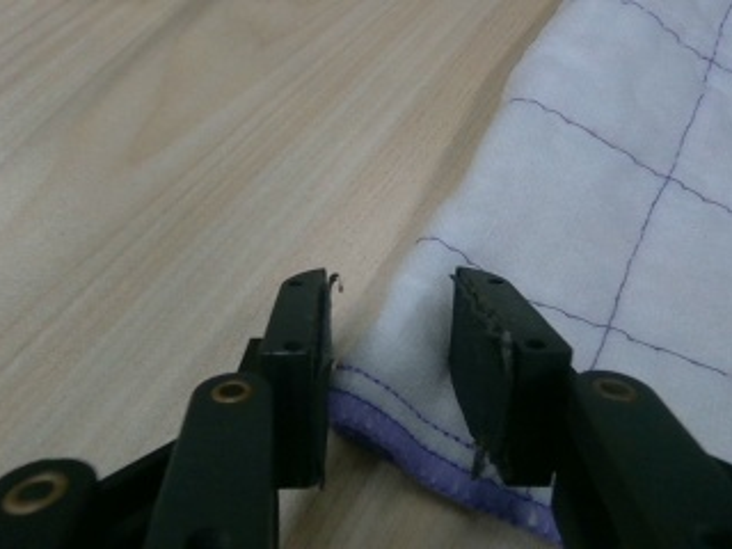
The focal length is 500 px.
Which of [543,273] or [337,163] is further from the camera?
[337,163]

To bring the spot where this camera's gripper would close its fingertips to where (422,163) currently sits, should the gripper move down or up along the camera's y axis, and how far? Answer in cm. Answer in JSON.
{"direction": "up", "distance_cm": 3.8}

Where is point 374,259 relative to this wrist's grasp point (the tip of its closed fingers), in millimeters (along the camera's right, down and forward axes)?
(-5, -11, 9)

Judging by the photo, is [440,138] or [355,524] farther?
[440,138]

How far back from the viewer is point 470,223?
112 mm

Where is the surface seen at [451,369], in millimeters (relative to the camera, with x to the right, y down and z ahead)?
(16, 18, 94)

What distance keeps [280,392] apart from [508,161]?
0.094 meters

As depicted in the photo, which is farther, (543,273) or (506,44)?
(506,44)

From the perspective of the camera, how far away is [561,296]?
102 millimetres

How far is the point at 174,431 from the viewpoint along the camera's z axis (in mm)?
103

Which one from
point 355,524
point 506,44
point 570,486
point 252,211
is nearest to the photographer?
point 570,486

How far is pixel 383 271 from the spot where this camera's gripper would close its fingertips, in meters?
0.012

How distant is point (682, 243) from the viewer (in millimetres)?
128

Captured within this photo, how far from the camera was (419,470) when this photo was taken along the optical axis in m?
0.101

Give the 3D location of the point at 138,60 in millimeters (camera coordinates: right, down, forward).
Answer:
(-70, -66, 150)

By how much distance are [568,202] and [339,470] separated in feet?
0.279

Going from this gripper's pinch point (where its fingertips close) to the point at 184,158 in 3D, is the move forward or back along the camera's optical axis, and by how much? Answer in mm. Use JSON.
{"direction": "forward", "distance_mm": 20}

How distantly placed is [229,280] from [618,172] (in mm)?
108

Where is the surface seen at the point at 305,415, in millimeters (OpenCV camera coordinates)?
(-9, 21, 72)

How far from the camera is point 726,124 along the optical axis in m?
0.149

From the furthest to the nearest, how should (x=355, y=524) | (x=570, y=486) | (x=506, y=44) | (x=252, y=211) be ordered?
(x=506, y=44) > (x=252, y=211) > (x=355, y=524) > (x=570, y=486)

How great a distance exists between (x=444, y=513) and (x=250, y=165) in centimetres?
9.7

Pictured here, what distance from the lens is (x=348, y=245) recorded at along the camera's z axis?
0.124 m

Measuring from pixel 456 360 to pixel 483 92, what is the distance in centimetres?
9.2

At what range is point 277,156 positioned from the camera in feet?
0.444

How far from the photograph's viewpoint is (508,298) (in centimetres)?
8.3
